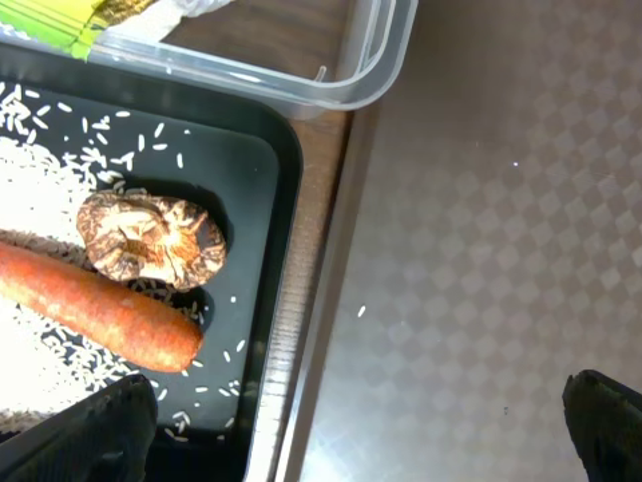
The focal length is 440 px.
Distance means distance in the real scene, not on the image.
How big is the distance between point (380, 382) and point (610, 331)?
0.147 metres

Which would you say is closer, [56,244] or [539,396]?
[56,244]

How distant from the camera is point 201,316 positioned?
229mm

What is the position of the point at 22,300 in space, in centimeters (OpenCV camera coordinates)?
(-13.1, 2.6, 20.4)

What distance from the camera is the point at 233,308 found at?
0.759 feet

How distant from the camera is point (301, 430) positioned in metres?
0.242

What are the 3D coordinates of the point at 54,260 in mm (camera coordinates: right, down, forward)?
(-121, 9, 209)

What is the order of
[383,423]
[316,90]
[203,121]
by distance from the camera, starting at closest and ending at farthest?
1. [316,90]
2. [203,121]
3. [383,423]

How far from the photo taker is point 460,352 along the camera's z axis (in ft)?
0.801

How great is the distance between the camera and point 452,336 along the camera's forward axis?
0.243 meters

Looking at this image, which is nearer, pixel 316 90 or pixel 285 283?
pixel 316 90

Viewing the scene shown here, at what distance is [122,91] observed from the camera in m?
0.208

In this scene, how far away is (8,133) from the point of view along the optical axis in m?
0.214

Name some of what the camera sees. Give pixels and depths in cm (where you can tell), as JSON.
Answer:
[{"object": "black tray", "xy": [258, 201], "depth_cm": 22.7}, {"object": "yellow-green wrapper", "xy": [51, 16]}, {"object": "carrot", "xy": [64, 295], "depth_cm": 19.9}, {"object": "clear tub", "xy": [347, 81]}]

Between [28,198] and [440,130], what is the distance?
0.206 metres

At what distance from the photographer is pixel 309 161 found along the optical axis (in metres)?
0.223

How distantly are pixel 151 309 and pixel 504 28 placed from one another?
8.98 inches

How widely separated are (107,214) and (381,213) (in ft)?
0.425
